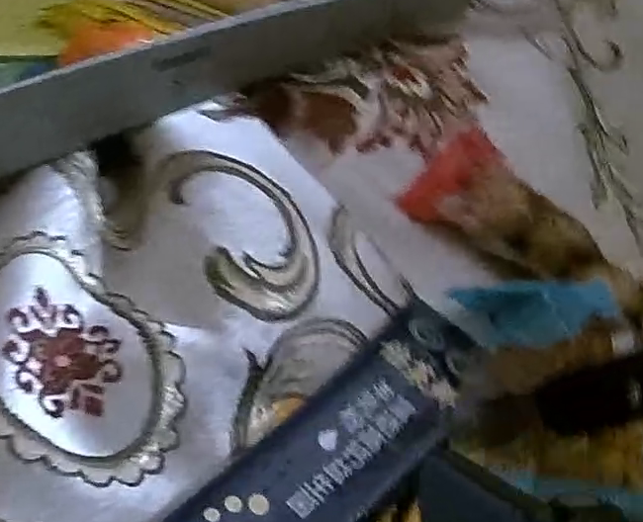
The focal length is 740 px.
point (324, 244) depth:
9.4 in.
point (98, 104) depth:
9.4 in.
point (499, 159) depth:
11.8 in.
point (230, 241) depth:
9.0 in.
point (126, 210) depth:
9.8 in.
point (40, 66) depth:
11.3 in.
